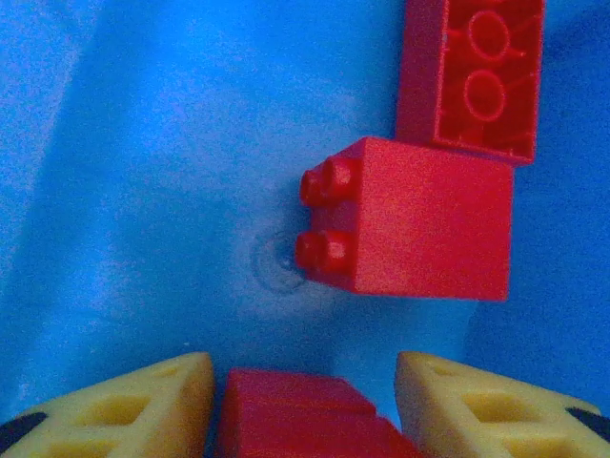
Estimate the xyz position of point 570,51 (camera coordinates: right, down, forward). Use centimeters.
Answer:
(8.0, -5.3, 11.0)

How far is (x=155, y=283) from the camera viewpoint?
0.09m

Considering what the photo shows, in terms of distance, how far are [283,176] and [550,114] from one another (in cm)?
8.4

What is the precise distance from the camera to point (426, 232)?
0.08 meters

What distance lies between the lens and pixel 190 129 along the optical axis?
0.09m

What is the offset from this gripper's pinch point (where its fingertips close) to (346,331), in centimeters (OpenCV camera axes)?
(1.2, -0.7, 1.1)

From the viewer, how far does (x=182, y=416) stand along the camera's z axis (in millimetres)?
72

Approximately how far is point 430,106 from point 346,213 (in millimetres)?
36

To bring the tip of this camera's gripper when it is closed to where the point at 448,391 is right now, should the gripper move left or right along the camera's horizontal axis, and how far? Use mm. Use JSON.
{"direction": "right", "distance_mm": 27}

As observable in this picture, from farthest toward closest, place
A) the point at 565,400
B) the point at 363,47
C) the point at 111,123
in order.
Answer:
1. the point at 363,47
2. the point at 111,123
3. the point at 565,400

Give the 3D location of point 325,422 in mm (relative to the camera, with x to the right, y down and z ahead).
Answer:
(5, 35, 67)

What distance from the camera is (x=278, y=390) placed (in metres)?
0.08

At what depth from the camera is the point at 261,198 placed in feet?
0.32

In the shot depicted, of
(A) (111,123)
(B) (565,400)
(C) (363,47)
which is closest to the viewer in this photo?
(B) (565,400)

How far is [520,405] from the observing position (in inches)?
2.61

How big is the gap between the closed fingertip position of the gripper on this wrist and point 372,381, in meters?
0.03

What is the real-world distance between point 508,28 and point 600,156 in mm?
42

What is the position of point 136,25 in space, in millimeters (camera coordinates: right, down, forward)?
(-39, -49, 89)

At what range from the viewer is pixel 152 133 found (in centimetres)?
9.0

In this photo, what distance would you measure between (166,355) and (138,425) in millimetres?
33

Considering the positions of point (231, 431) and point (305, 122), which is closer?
point (231, 431)

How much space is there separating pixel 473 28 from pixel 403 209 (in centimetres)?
5.6

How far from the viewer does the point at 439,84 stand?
0.291 ft

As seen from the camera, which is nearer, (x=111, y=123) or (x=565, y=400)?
(x=565, y=400)

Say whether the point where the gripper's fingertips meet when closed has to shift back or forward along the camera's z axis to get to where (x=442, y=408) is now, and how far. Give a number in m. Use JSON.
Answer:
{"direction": "back", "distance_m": 0.028}

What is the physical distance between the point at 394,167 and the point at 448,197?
0.55 inches
